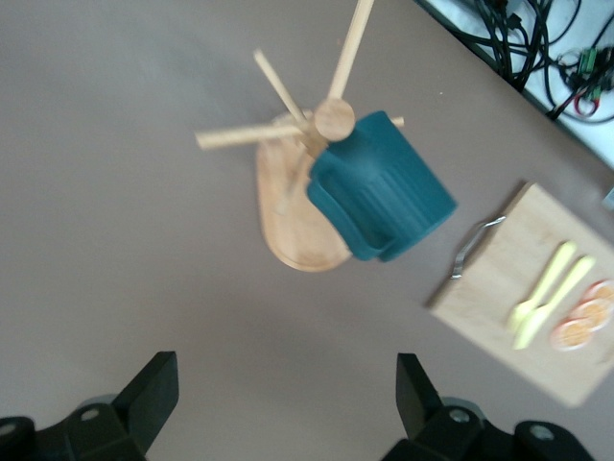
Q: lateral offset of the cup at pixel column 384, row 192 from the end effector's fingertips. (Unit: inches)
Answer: 2.3 inches to the right
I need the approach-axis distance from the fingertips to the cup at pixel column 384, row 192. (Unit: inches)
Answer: 3.2 inches
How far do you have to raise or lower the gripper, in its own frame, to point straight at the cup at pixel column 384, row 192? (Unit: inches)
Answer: 3.2 inches up
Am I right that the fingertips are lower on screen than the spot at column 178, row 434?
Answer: no
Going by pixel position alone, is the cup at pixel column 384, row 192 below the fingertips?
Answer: no
